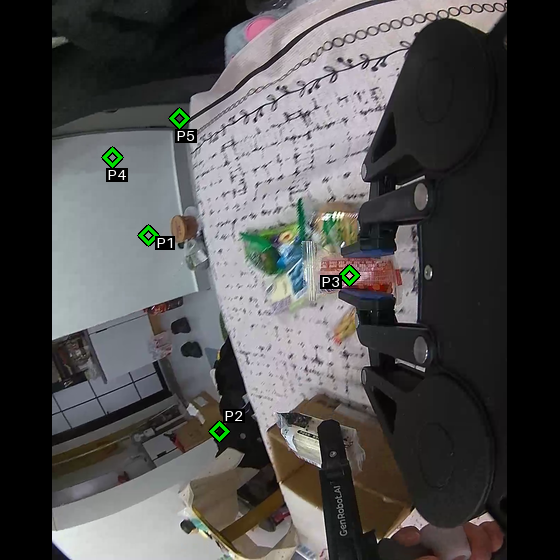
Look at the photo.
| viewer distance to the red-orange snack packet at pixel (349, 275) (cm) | 13.2 |
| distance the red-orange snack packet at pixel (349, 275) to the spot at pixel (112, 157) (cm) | 134.4 |
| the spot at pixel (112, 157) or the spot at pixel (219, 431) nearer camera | spot at pixel (112, 157) |
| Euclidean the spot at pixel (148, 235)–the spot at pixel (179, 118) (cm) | 62.5 |
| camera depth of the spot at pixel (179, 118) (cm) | 110.2 |
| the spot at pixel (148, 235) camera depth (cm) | 117.1 |
